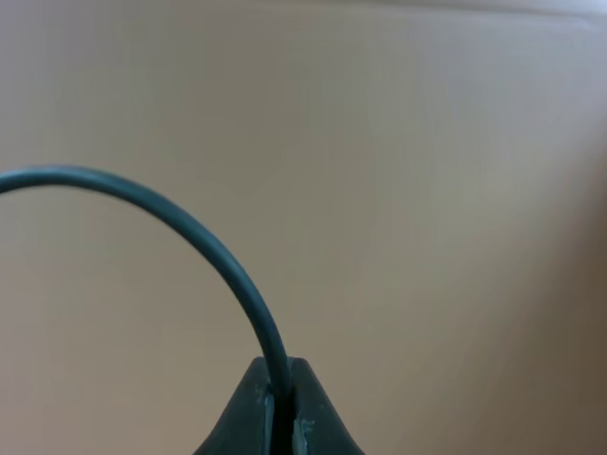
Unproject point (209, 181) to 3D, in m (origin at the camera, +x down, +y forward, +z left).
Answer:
(-0.048, 0.425, 0.099)

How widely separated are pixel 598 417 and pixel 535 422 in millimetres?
88

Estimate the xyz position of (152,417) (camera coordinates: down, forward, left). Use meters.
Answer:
(0.220, 0.462, 0.175)

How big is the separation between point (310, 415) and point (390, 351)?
452 millimetres

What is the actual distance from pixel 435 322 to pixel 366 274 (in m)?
0.107

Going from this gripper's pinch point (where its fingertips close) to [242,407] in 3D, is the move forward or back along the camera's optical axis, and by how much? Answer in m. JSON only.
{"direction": "back", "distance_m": 0.027}

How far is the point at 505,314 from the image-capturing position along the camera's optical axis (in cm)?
50.5

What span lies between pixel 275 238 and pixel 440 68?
10.03 inches

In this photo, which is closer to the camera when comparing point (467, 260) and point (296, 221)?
point (296, 221)

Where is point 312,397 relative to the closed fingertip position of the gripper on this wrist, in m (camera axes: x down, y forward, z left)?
(-0.005, -0.023, -0.007)

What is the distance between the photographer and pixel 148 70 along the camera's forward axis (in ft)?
1.301

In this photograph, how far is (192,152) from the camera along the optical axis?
0.417m

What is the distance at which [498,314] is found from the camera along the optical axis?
503 mm

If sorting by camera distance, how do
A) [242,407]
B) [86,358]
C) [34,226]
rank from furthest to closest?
[86,358]
[34,226]
[242,407]

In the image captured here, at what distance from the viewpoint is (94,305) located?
43.0 cm

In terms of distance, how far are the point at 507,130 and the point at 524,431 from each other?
38.3cm

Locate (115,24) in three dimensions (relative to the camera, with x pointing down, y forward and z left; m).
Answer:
(-0.197, 0.384, 0.182)

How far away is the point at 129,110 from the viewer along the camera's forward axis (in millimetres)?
400

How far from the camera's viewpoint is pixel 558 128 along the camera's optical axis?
47.7cm

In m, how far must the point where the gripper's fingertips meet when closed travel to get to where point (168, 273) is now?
0.369

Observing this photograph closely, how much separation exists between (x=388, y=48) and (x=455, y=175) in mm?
156

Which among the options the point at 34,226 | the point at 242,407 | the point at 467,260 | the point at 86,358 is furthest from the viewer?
the point at 467,260

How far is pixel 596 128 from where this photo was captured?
0.484 m

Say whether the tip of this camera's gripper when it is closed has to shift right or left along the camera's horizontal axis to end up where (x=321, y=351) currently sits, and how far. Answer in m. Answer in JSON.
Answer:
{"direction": "right", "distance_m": 0.026}

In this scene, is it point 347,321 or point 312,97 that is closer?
point 312,97

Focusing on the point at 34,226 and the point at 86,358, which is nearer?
the point at 34,226

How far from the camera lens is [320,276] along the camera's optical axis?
1.514ft
